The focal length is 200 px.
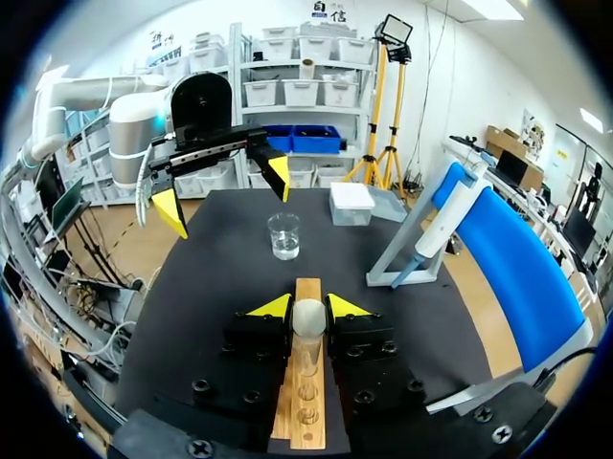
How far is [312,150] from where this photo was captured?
1.667m

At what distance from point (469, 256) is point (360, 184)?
1.679 m

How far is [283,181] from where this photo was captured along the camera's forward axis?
167mm

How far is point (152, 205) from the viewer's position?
78.76 inches

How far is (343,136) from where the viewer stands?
2.140 metres

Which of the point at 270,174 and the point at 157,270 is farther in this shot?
the point at 157,270

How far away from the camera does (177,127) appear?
16.0 centimetres

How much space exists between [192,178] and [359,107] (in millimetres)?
1873

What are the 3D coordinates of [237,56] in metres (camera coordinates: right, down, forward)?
(-0.604, -1.369, 1.150)

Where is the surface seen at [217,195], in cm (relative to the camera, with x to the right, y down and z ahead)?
(-32.6, -9.9, 65.4)

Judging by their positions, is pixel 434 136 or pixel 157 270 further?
pixel 434 136

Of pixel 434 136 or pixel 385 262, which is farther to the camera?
pixel 434 136

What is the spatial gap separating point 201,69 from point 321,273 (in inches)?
77.90

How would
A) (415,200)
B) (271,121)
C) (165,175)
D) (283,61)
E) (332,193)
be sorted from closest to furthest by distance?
(165,175) < (332,193) < (283,61) < (271,121) < (415,200)

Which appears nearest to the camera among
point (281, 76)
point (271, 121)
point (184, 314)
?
point (184, 314)

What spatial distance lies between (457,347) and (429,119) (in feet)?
8.477

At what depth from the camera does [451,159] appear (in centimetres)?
21.9

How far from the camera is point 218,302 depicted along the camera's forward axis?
33.6 cm

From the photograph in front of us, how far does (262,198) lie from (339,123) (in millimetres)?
1816

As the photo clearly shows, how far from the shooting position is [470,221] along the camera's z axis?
0.179 m

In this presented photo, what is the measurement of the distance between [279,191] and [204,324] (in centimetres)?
29.1

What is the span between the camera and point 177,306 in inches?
12.33

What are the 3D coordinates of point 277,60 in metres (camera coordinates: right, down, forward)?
(-0.269, -1.313, 1.219)
